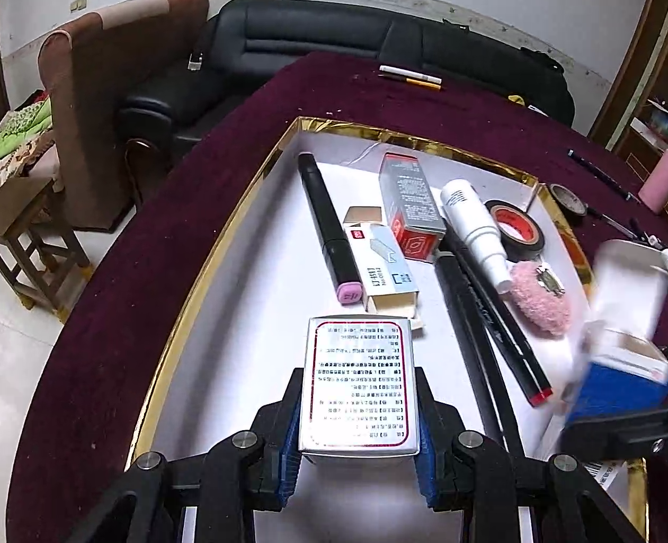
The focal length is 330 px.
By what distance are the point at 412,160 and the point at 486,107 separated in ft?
1.305

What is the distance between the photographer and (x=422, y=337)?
0.165 metres

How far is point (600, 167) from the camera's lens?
47.1cm

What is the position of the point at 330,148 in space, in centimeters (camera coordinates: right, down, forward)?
(-0.4, -10.1, 25.5)

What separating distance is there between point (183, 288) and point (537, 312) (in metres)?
0.204

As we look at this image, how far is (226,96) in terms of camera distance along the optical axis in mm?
1173

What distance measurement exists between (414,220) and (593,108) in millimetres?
2001

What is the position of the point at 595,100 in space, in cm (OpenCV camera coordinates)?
(144.6, -102.3, 121.1)

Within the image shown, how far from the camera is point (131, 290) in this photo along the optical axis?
16.0 cm

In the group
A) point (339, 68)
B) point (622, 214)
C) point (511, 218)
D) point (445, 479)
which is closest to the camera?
point (445, 479)

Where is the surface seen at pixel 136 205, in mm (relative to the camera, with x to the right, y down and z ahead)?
(-811, -283, 1144)

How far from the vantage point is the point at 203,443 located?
0.378 ft

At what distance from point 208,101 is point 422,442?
128.8 centimetres

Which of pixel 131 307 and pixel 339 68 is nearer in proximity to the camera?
pixel 131 307

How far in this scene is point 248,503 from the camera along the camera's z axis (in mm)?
58

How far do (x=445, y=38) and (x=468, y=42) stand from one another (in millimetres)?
108

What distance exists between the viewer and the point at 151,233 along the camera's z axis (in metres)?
0.189

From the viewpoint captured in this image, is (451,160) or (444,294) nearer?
(444,294)

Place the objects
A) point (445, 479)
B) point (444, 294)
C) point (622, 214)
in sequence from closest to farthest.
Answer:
1. point (445, 479)
2. point (444, 294)
3. point (622, 214)

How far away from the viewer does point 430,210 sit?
19.9cm

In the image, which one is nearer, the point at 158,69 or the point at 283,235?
the point at 283,235

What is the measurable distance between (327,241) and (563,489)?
0.162 m

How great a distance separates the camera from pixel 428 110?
1.338 feet
